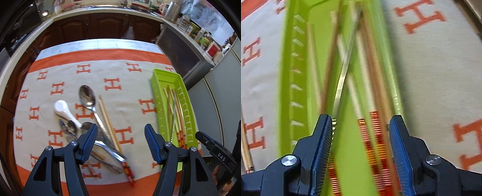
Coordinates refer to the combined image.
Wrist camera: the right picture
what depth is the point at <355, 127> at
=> around 20.5 centimetres
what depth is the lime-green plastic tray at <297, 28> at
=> around 24.5 centimetres
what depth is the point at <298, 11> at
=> around 25.4 centimetres
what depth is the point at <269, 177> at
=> around 7.1 centimetres
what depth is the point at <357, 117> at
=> around 20.5 centimetres
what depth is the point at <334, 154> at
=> around 20.5 centimetres
